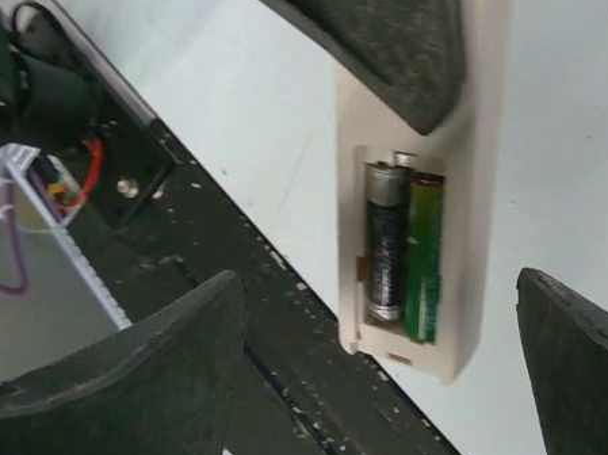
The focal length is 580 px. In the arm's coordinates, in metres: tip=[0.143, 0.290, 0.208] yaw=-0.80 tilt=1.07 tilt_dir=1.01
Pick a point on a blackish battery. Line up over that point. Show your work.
Blackish battery: at (387, 179)
Spot straight below the gripper: (380, 283)
Gap right in the picture ≈ 0.007 m
Gap up in the picture ≈ 0.023 m
Picture right, in the arm's axes = (cos(yaw), sin(yaw)) = (cos(-0.80), sin(-0.80)) = (0.697, -0.717)
Picture up, in the arm's axes = (-sin(yaw), cos(yaw)) = (0.717, 0.697)
Move = gap right · picture right + gap up · picture up = 0.007 · (0.697, -0.717) + 0.023 · (0.717, 0.697) = (0.021, 0.011) m
Goal = tip + move = (0.143, 0.290) + (0.021, 0.011) = (0.164, 0.301) m
Distance to move = √(0.021² + 0.011²) = 0.024 m
Lined up before the move (within 0.02 m)? 0.024 ≥ 0.02, so no
